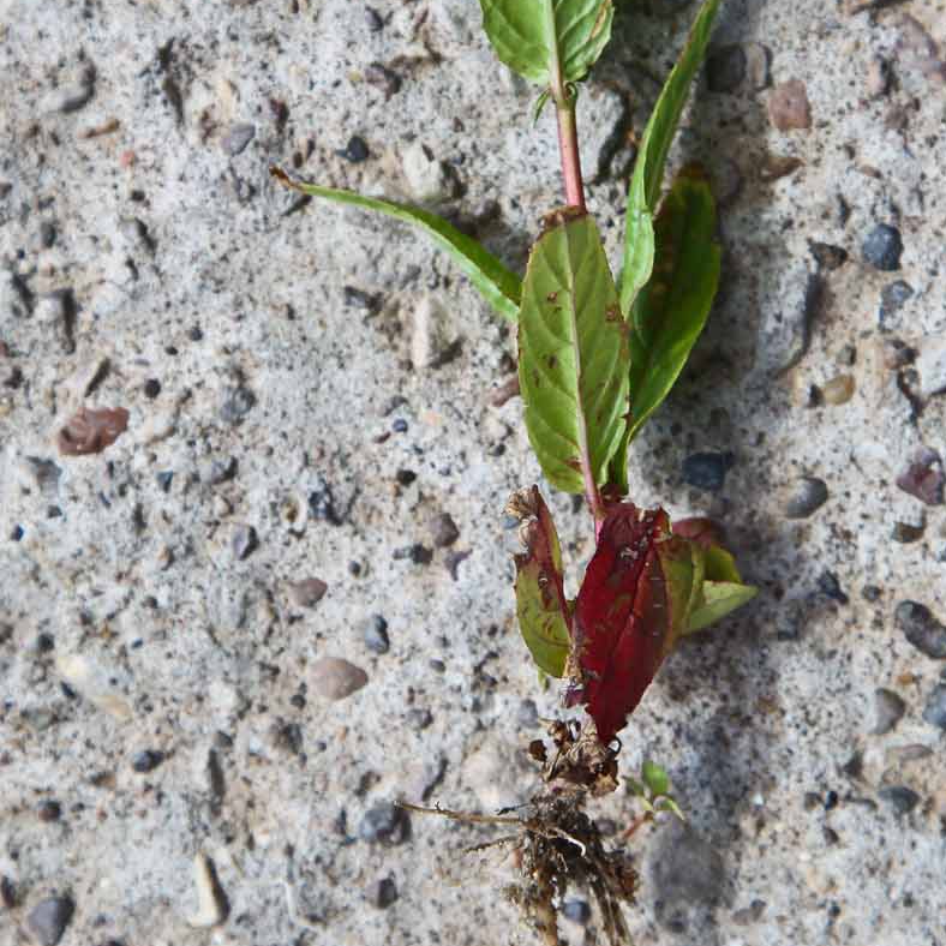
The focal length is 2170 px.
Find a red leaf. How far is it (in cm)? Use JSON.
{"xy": [629, 612], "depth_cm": 24.3}
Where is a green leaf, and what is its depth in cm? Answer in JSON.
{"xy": [656, 155], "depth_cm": 24.7}
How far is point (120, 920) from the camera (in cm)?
26.3
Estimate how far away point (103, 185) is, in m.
0.266
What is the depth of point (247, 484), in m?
0.264
